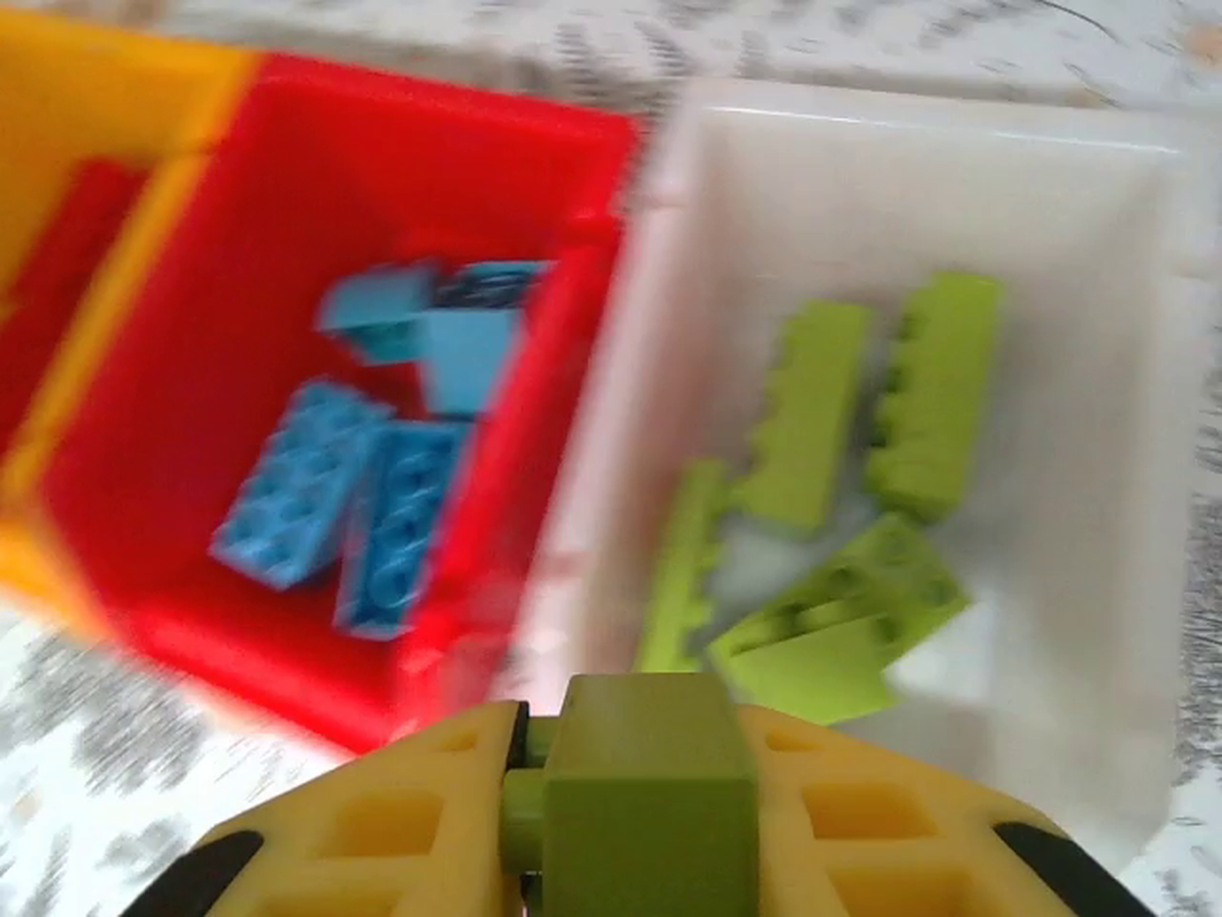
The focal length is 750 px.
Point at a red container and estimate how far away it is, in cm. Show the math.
Pixel: (210, 631)
Opposite edges: (216, 682), (486, 93)
Span in pixels = sqrt((486 - 216)**2 + (682 - 93)**2) = 648 px
Actual span ~ 17.7 cm
Depth = focal length * actual span / span in pixels = 750 * 17.7 / 648 = 20.5 cm
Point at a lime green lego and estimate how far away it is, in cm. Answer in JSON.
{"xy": [642, 788], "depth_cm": 5.9}
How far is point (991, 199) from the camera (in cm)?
18.0
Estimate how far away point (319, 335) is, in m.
0.256
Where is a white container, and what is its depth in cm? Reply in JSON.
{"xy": [898, 125], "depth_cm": 16.9}
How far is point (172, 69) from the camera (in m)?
0.220
